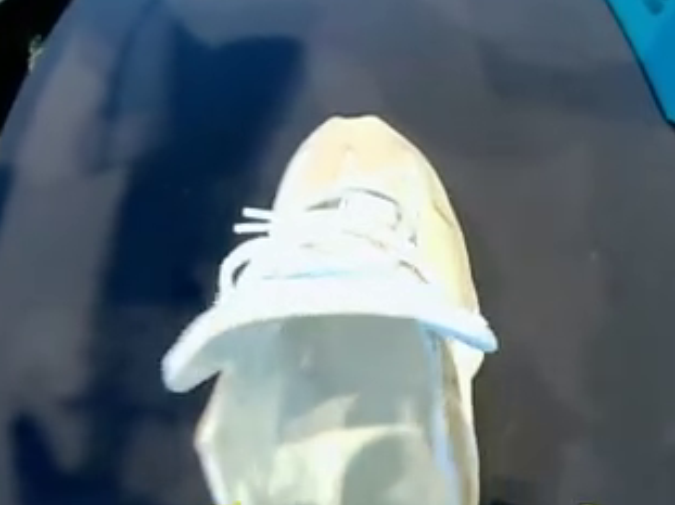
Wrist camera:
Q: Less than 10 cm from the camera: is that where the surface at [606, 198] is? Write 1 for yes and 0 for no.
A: 0
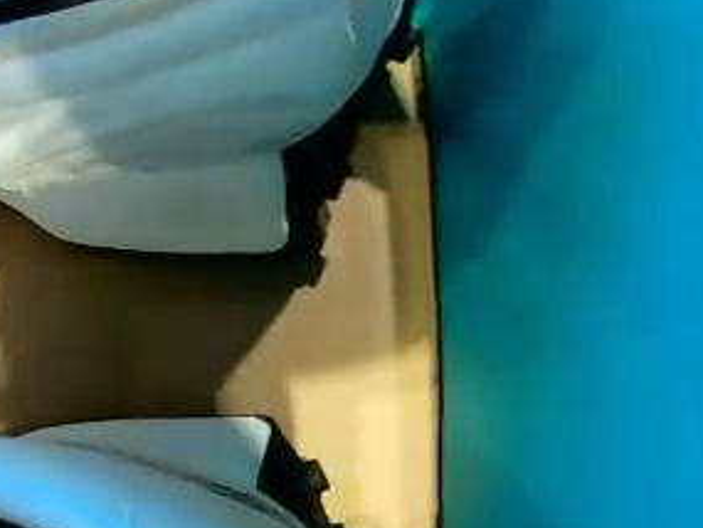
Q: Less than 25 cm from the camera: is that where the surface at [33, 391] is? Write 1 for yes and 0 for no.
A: 1
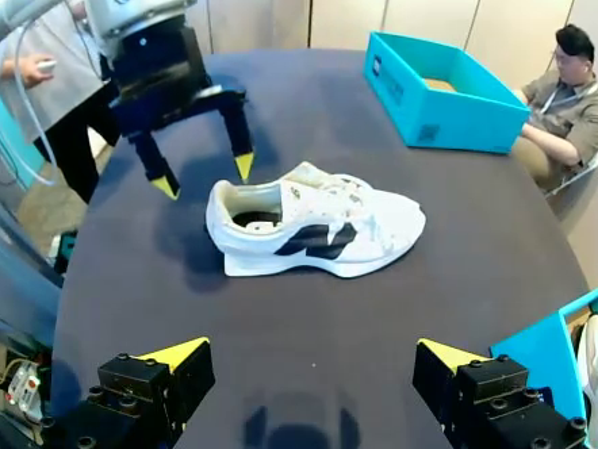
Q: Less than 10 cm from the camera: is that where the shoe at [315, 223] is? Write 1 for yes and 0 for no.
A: 0
